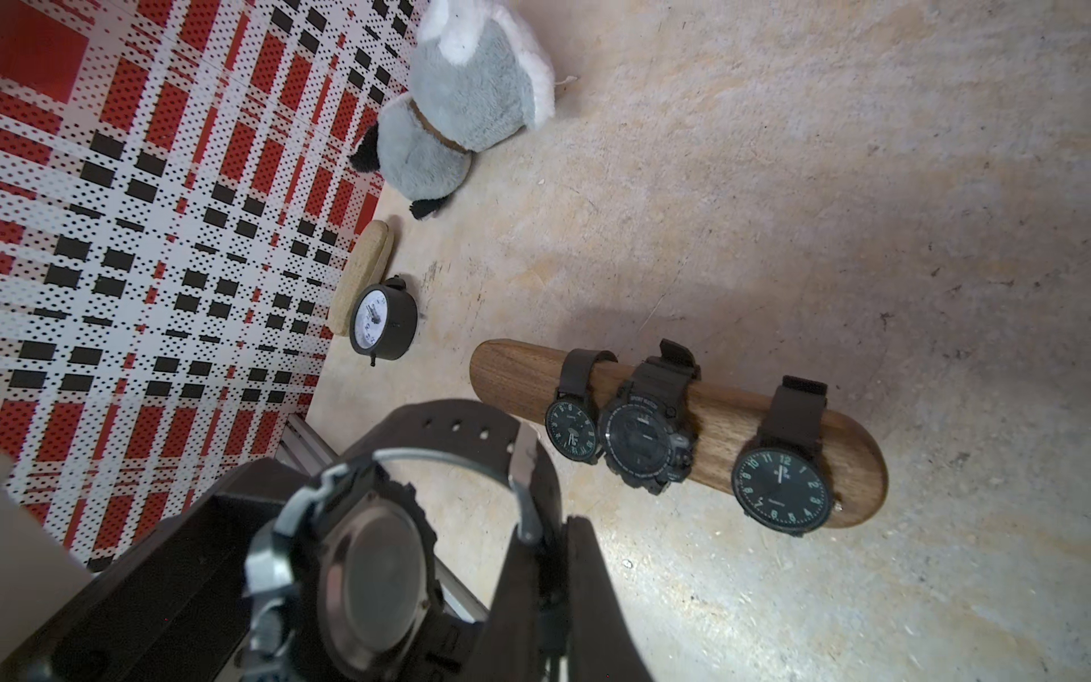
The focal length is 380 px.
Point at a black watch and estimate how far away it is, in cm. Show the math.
Pixel: (645, 429)
Edges: (603, 413), (688, 418)
Size in the image = sqrt((688 - 603)^2 + (418 - 413)^2) = 85 px
Real size ≈ 4.5 cm
Distance from the camera = focal length * real size / size in the image = 380 * 4.5 / 85 = 20.1 cm
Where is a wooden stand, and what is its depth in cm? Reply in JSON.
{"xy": [513, 367], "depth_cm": 27.7}
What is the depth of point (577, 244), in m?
0.373
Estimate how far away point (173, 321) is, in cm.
47.7
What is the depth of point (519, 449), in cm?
8.4
